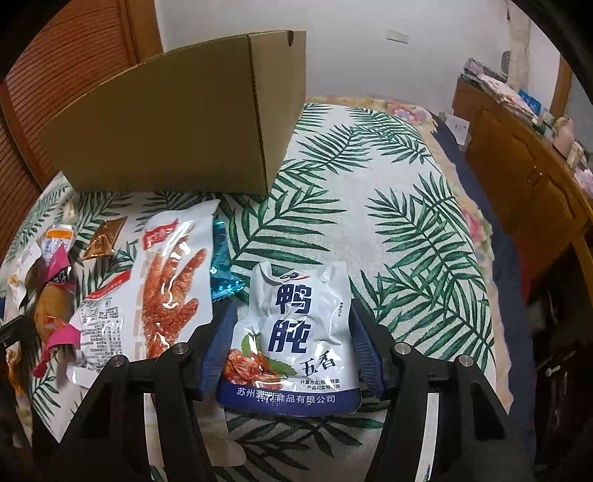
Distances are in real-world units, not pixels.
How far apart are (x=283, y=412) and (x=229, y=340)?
0.042 m

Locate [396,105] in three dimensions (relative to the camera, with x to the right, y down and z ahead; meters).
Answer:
(0.547, -0.725, 0.923)

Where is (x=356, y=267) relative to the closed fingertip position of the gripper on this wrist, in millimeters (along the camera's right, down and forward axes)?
(41, -23, 13)

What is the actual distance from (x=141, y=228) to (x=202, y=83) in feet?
0.430

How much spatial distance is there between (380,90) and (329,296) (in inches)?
81.26

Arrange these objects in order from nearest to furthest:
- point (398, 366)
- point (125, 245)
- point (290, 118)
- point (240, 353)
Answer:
point (398, 366), point (240, 353), point (125, 245), point (290, 118)

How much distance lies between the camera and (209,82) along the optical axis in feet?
0.336

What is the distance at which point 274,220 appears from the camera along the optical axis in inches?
6.55

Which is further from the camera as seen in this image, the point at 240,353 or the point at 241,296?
the point at 241,296

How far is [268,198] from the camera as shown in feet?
0.592

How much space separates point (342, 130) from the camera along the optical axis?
249 mm

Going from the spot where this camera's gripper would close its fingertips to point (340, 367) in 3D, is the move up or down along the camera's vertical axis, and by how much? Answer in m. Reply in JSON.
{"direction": "down", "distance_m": 0.018}

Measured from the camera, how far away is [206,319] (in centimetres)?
10.9

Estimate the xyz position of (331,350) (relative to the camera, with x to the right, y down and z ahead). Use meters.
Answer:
(0.019, 0.048, 0.096)

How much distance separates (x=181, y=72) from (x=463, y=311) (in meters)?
0.236

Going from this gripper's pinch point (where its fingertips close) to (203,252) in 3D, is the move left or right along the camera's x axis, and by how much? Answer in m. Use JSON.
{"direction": "left", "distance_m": 0.053}

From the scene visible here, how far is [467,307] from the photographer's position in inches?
4.66

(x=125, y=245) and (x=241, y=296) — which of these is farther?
(x=125, y=245)

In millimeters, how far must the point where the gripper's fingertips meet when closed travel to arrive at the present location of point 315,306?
27

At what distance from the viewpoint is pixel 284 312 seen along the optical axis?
4.20 inches

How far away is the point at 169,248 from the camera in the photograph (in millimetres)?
129

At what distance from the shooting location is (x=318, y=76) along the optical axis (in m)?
1.495

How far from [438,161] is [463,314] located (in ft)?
2.574

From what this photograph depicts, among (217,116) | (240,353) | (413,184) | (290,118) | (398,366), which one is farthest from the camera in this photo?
(290,118)

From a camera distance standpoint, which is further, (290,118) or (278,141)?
(290,118)

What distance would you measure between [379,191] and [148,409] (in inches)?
9.10

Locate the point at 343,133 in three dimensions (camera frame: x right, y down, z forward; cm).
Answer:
(6.3, -13.5, 24.5)
